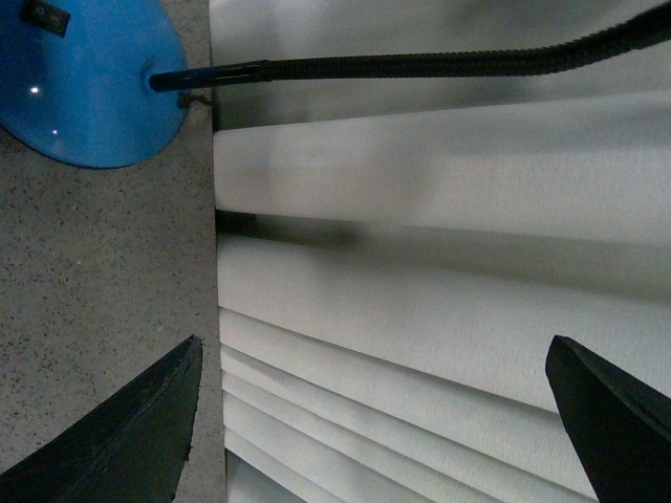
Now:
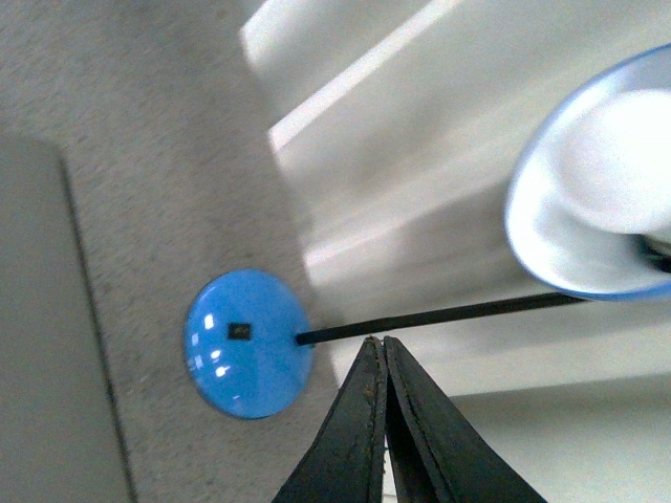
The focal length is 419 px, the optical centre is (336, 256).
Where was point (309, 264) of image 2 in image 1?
[213, 5]
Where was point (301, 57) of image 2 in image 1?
out of view
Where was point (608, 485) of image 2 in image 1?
[468, 347]
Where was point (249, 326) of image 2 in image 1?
[65, 16]
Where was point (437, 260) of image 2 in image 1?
[374, 23]
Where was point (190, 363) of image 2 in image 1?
out of view
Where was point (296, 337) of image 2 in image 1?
[149, 78]
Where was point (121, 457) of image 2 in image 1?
out of view
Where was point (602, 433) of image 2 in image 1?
[489, 290]
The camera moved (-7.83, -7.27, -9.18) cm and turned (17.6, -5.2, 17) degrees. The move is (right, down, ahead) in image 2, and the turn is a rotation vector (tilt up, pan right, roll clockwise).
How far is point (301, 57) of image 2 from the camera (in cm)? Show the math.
Match in image 1: out of view, so can't triangulate
Depth: about 50.5 cm
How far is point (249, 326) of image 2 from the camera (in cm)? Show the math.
Match in image 1: (65, 16)
Lens distortion: small
Without the rotation = (65, 16) rotated by (-17.6, 5.2, -17) degrees = (104, 241)
Disparity in x = 104 - 249 = -145 px
Pixels from centre = 104 - 336 = -232 px
Depth = (focal length * move right - pixels from centre * move ahead) / disparity = (419 * (-7.83) - (-232) * (-9.18)) / (-145) = (-3280.77 - 2129.76) / (-145) = -5410.53 / (-145) = 37.3 cm
